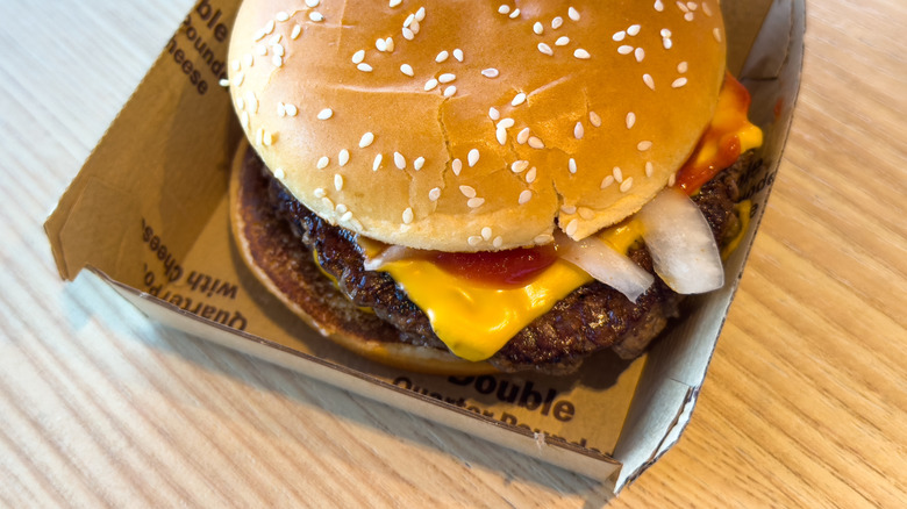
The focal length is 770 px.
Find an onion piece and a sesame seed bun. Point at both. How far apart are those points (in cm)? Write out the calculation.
Onion piece: at (681, 243), depth ~ 15.9 cm
Sesame seed bun: at (313, 285), depth ~ 19.2 cm
Gap across the image ~ 8.3 cm
Depth gap = 19.2 - 15.9 = 3.3 cm
Distance = sqrt(gap across the image**2 + depth gap**2) = sqrt(8.3**2 + 3.3**2) = 8.9 cm
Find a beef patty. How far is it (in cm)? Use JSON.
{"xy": [542, 335], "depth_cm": 16.4}
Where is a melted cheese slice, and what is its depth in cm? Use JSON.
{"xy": [516, 309], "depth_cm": 15.9}
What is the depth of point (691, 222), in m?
0.16
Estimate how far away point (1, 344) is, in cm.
18.8
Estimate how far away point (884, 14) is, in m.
0.22
